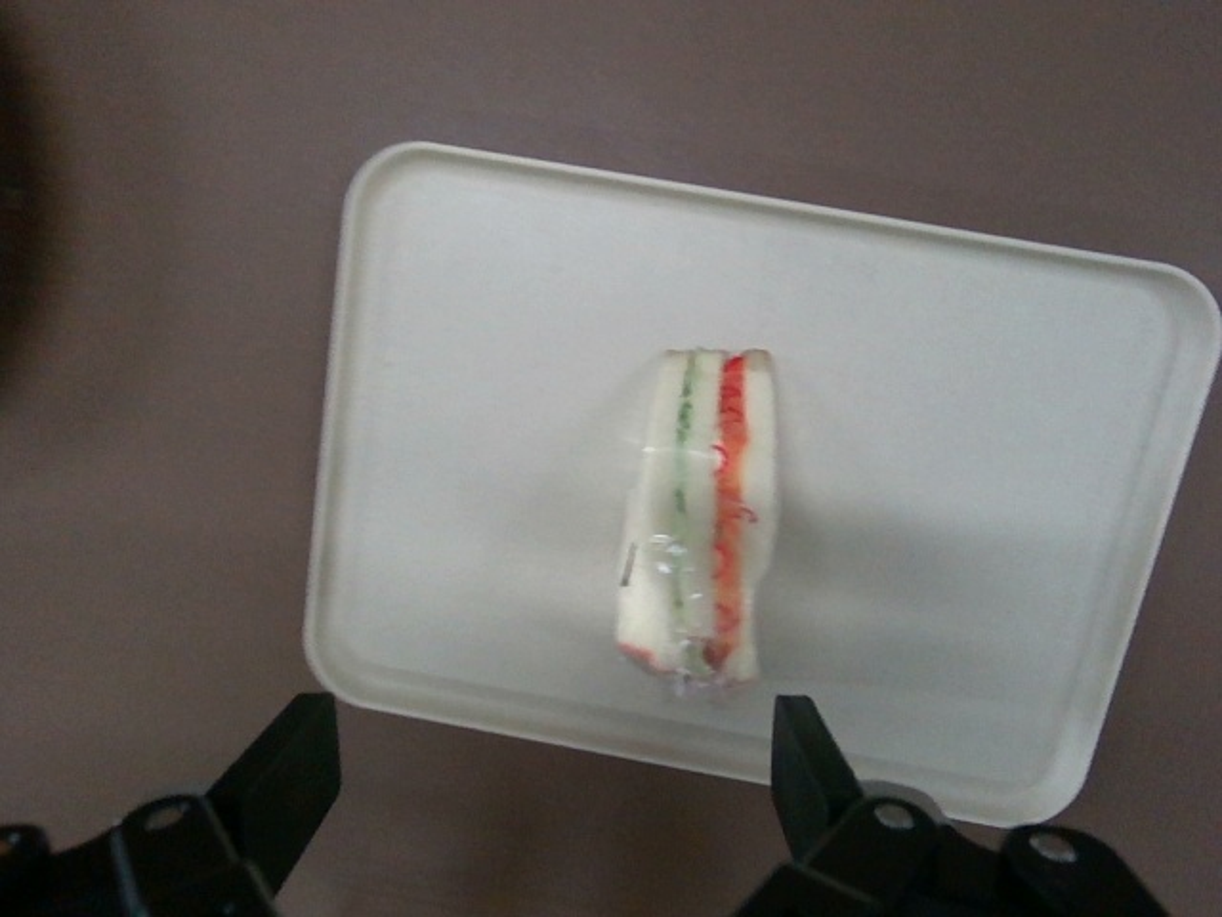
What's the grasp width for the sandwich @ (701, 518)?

6.1 cm

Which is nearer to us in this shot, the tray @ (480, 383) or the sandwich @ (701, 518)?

The sandwich is closest.

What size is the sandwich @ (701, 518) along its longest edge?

Probably 14.4 cm.

